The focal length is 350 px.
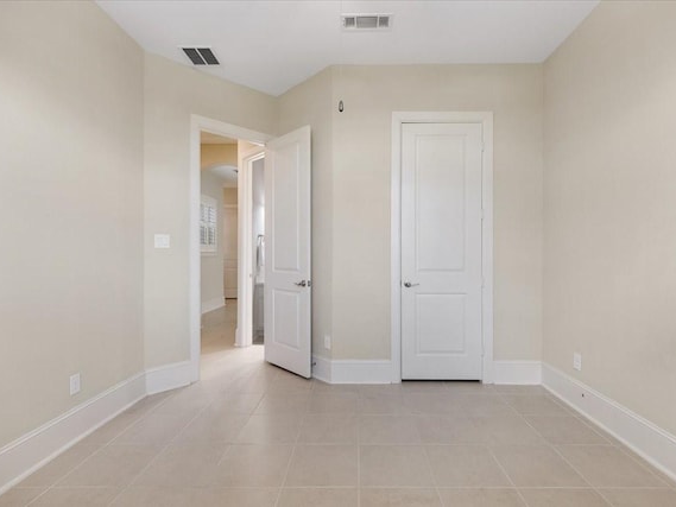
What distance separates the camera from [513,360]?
10.1ft

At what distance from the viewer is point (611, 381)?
88.7 inches

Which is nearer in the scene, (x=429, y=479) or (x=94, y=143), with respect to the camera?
(x=429, y=479)

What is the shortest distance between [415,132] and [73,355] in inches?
122

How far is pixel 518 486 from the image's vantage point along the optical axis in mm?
1723

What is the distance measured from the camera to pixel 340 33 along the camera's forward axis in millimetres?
2699

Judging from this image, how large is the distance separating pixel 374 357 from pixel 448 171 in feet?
5.99

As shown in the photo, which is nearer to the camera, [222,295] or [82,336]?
[82,336]

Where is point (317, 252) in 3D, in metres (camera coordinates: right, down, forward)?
(-0.19, -0.01, 3.32)

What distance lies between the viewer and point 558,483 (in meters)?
1.74

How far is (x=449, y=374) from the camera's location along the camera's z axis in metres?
3.14

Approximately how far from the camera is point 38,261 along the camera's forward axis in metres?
2.00

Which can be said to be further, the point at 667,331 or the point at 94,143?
the point at 94,143

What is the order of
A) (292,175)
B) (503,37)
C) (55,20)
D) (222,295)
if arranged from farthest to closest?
1. (222,295)
2. (292,175)
3. (503,37)
4. (55,20)

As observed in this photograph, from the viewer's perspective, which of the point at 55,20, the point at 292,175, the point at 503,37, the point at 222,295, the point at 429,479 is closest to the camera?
the point at 429,479

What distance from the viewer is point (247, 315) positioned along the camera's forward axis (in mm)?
4500

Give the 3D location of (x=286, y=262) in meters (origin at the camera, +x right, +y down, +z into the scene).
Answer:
(-0.51, 0.09, 3.46)

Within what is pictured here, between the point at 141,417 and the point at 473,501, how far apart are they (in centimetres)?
224

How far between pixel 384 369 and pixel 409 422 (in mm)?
740

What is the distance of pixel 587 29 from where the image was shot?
97.3 inches

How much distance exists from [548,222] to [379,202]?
4.82ft

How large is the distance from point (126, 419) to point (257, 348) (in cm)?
197

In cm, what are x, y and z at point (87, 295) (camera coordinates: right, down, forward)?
(-168, 28, 236)
